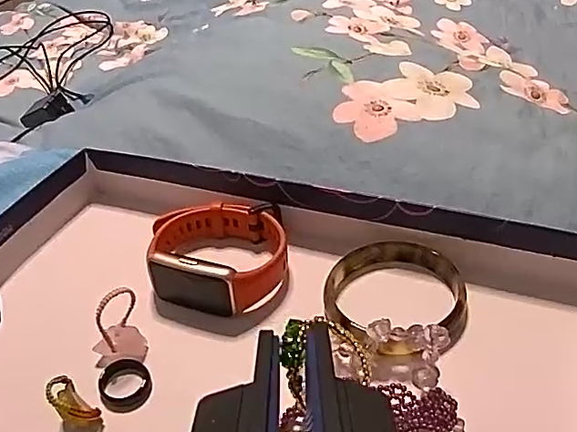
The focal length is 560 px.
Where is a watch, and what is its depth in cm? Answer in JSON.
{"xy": [195, 283], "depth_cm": 23.7}
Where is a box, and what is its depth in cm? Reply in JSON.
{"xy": [540, 374], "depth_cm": 20.1}
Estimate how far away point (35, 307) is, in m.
0.26
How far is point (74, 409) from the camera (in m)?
0.19
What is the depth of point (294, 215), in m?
0.28
